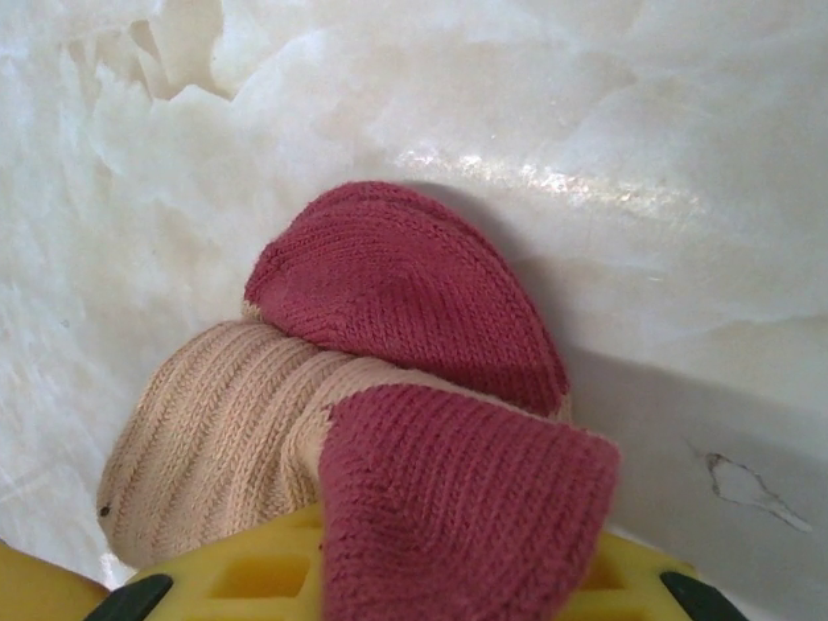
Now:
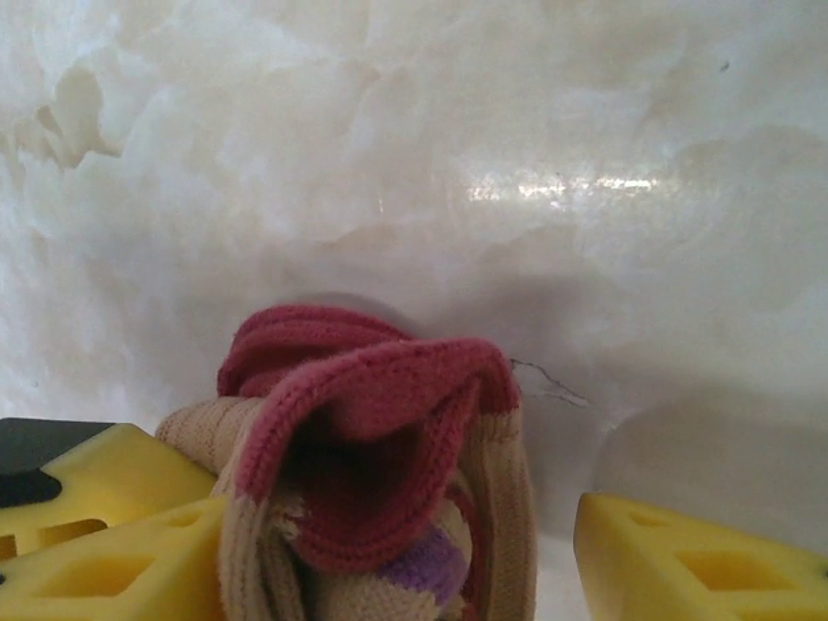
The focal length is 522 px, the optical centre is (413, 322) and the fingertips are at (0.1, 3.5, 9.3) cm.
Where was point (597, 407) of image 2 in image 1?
[826, 538]
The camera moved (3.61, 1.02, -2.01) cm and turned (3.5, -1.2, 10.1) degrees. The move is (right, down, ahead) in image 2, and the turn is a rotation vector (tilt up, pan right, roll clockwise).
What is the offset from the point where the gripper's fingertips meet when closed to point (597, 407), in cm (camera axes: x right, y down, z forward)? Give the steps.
Match in image 1: (826, 538)
Lens distortion: small
Without the rotation = (826, 538) rotated by (-3.5, 1.2, -10.1) degrees = (890, 499)
Parallax in x = 890 - 597 = 293 px
Pixels from centre = 890 - 413 = 477 px
Depth = (focal length * move right - pixels from centre * move ahead) / parallax = (522 * 3.61 - 477 * (-2.01)) / 293 = (1884.42 - (-958.77)) / 293 = 2843.19 / 293 = 9.7 cm
Right of the camera = (x - centre x) * depth / focal length = (597 - 413) * 9.7 / 522 = 3.4 cm
Down from the camera = (y - centre y) * depth / focal length = (407 - 322) * 9.7 / 522 = 1.6 cm
Offset = (right, down, depth) - fingertips = (3.4, 1.6, 9.7) - (0.1, 3.5, 9.3) = (3.3, -1.9, 0.4) cm
Would closing now pinch that exact spot? maybe
